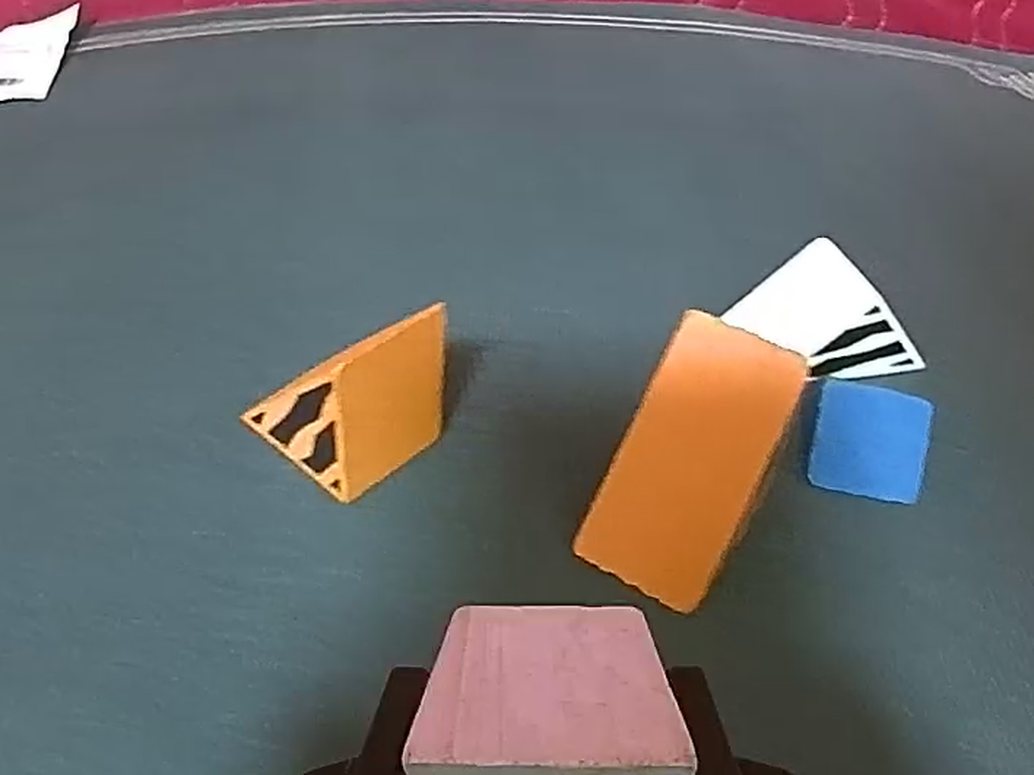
To pick up the orange block at pixel (682,482), how wide is it across? (in cm) 3.1 cm, roughly.
what length is the orange block at pixel (682,482)
(in cm) My estimate is 5.8 cm.
From where the camera stands, is the small block at pixel (869,437) or the white paper slip at pixel (18,62) closer? the small block
